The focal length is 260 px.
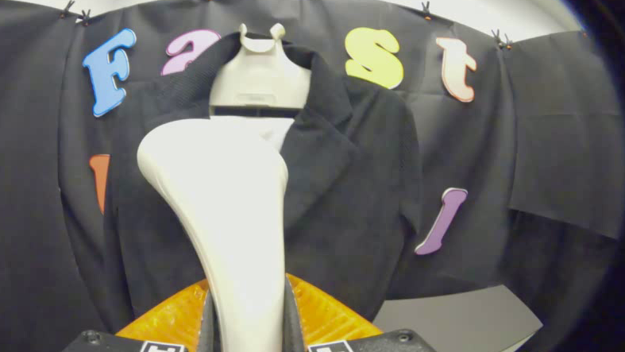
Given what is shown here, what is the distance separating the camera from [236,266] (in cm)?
11.0

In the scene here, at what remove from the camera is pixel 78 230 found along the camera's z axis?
66.0cm

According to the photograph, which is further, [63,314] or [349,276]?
[63,314]

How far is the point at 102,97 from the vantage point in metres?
0.625

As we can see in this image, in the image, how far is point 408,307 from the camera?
52.8 centimetres

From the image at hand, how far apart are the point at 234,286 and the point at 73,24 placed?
124.3 cm

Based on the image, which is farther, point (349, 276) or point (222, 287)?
point (349, 276)

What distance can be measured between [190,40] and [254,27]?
21.8 centimetres

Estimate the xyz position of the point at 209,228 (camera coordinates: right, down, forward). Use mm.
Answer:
(-48, 29, 113)

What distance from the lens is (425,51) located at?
2.418 feet

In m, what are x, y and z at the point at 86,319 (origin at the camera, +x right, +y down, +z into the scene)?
(-0.954, 0.778, 0.613)

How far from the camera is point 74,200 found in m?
0.632

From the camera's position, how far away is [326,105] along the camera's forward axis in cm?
28.3

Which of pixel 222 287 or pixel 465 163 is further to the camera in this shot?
pixel 465 163

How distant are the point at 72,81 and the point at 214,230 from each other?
1.036 meters

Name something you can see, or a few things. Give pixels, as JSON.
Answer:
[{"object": "grey panel", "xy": [453, 323]}]

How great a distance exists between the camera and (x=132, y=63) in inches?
24.72

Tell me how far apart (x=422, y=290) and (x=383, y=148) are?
0.935 m
